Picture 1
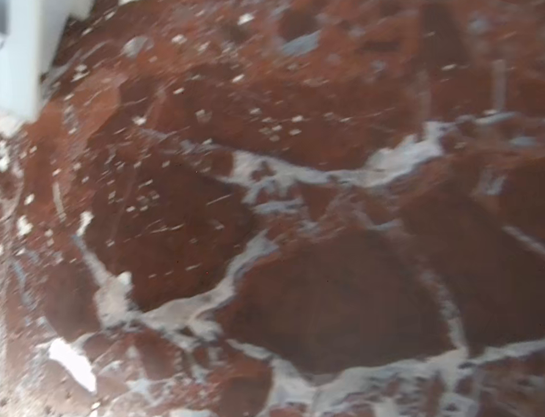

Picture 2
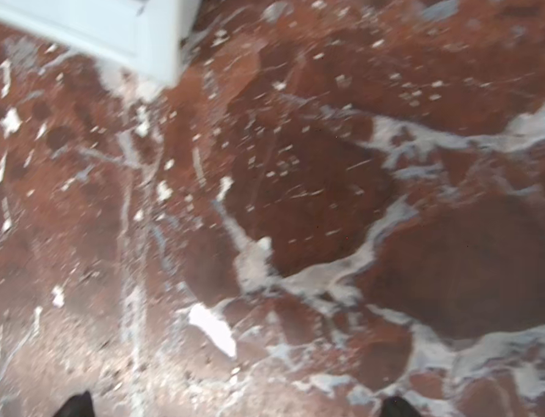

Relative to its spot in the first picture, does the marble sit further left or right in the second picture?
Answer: Right.
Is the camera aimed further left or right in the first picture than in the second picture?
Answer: Right.
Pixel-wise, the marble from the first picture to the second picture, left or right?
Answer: Right.
